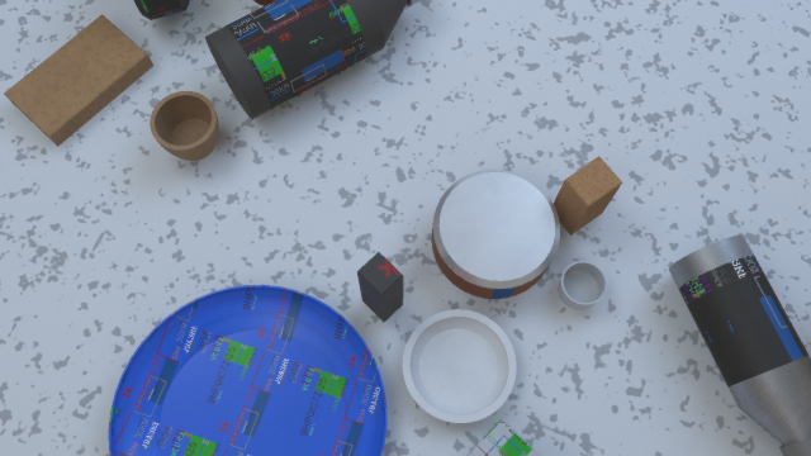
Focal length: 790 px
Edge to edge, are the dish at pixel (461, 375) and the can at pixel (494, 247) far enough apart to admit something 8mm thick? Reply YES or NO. YES
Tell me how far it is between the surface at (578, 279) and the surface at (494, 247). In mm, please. 70mm
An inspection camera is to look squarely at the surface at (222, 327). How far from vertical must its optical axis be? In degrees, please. 22°
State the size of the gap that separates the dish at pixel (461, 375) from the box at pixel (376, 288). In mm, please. 19mm
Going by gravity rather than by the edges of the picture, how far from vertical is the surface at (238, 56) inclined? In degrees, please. 76°
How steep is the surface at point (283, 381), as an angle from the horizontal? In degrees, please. 0°
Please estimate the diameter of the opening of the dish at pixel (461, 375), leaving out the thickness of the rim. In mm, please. 64mm
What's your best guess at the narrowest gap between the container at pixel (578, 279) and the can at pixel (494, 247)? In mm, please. 10mm
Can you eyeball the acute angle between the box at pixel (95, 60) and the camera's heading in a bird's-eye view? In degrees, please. 42°
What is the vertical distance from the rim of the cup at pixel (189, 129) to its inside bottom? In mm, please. 26mm
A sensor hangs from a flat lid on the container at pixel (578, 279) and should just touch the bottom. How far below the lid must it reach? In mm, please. 17mm
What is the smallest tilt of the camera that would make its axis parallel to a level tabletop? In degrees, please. 70°
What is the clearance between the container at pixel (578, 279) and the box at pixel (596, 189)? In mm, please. 24mm
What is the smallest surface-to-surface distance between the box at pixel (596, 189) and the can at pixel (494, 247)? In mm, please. 6mm
